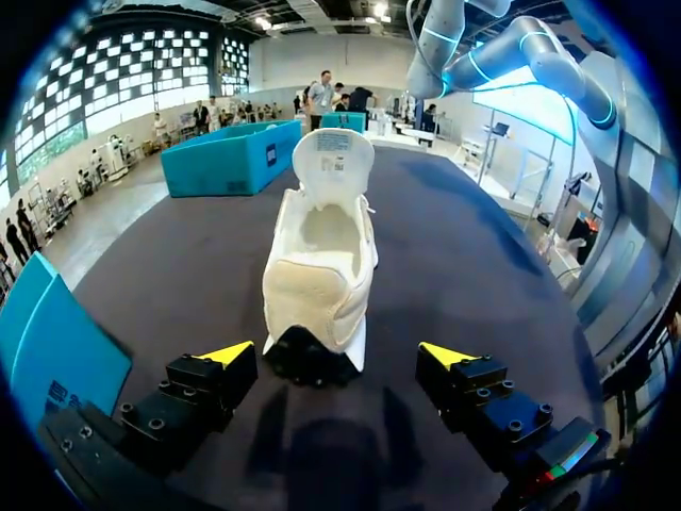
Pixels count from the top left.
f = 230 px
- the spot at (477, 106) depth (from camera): 297.8 cm
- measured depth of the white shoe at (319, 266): 13.3 cm
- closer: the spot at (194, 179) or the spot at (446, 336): the spot at (446, 336)
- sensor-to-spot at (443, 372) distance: 7.2 cm
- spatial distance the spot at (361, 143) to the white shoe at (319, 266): 12.3 cm
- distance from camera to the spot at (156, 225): 38.1 cm
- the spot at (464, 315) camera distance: 23.6 cm
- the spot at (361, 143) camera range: 18.2 cm
